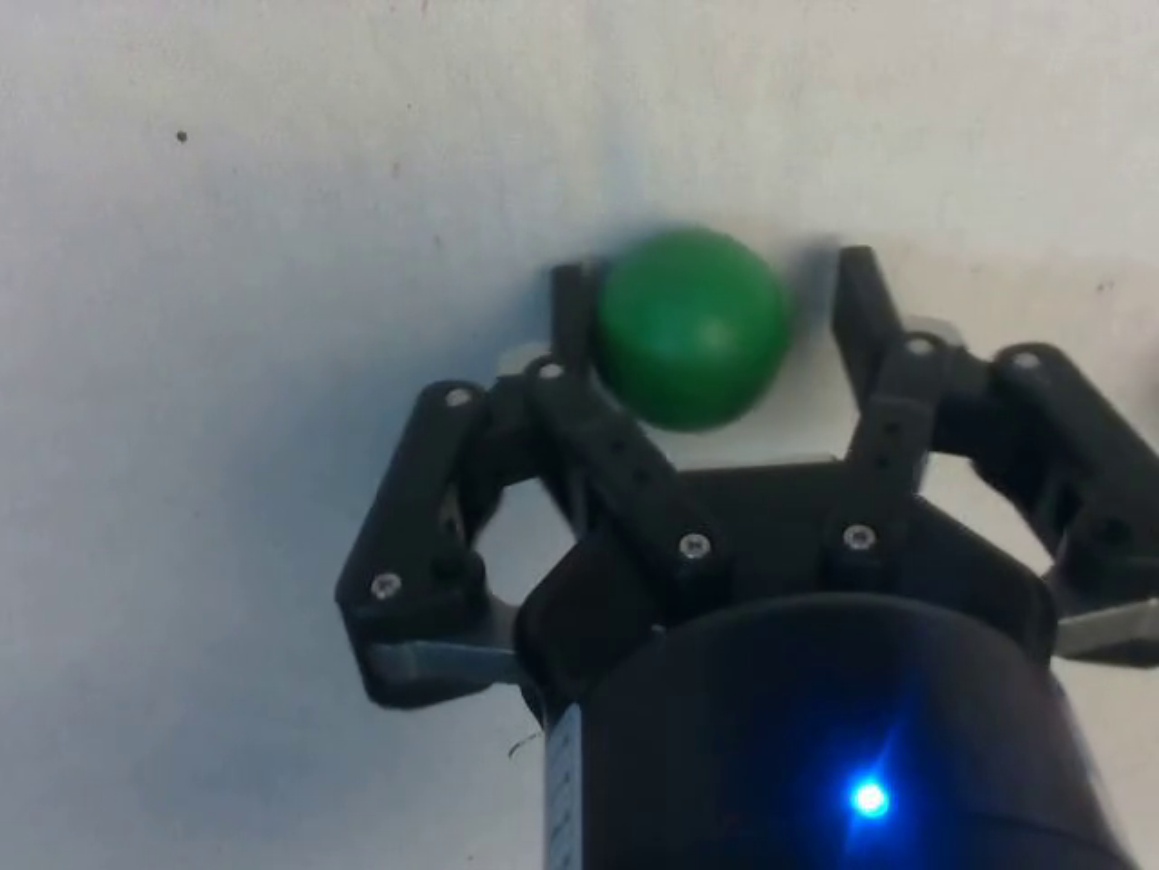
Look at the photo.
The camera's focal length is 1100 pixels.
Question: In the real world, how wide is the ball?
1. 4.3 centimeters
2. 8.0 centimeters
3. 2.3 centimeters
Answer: 1

